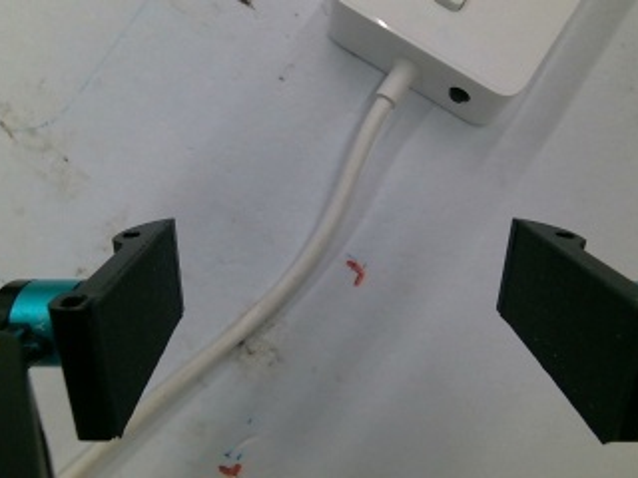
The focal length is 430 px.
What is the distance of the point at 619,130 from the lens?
19.2 centimetres

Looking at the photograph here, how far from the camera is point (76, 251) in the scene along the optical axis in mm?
188

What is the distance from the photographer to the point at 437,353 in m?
0.181

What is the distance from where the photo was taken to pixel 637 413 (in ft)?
0.236

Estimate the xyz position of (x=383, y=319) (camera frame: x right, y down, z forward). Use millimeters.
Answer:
(27, 34, 183)

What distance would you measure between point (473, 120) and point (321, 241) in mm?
84

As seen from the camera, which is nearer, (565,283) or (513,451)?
(565,283)

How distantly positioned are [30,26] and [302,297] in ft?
0.600

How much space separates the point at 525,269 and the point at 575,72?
141 millimetres

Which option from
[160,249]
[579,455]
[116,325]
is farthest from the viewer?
[579,455]

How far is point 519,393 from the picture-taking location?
180 millimetres

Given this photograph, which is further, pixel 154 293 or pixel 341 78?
pixel 341 78

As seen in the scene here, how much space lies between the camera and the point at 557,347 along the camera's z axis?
89mm

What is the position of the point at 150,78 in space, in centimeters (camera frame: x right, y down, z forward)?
(-7.8, -7.4, 19.7)

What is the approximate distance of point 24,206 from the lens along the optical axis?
19.0 centimetres

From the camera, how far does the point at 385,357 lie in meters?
0.181

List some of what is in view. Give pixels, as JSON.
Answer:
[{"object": "cord", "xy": [333, 228]}]

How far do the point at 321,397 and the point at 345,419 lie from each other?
0.013m
